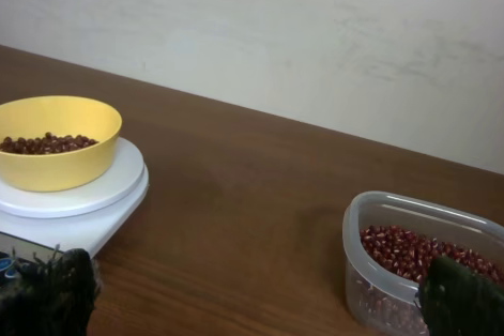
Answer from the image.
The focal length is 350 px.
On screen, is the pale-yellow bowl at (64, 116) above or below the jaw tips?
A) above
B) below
A
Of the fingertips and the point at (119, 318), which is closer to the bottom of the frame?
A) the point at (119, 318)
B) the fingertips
A
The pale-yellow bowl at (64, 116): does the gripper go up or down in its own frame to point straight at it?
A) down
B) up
A
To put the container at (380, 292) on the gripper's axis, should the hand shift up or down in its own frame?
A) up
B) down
B
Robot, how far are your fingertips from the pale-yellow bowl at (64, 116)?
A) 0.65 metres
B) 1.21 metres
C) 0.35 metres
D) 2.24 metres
C
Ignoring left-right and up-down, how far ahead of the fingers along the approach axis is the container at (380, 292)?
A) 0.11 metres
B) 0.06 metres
A
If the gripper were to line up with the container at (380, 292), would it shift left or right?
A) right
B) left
A
